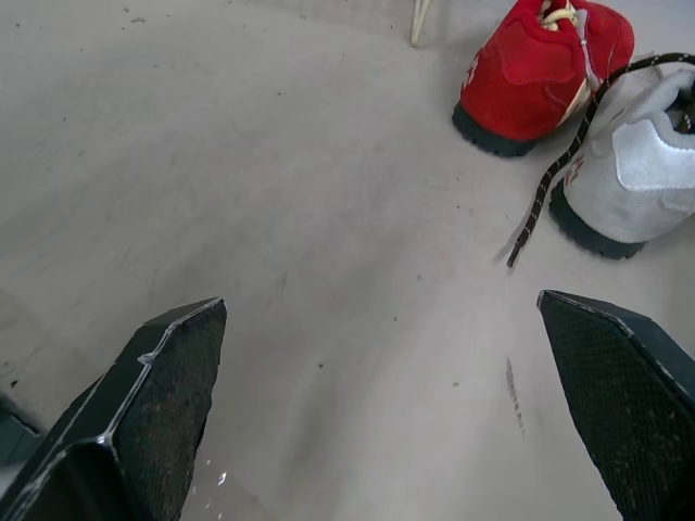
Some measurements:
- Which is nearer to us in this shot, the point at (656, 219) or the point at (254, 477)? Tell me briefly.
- Looks like the point at (254, 477).
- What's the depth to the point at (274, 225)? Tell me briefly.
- Looks like 178 mm.
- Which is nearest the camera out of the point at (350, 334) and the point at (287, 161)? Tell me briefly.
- It looks like the point at (350, 334) is nearer.
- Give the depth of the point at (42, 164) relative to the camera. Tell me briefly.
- Estimated at 178 mm.
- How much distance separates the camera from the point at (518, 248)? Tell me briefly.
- I'd say 193 mm.
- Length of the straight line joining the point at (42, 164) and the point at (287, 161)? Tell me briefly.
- Roughly 103 mm.
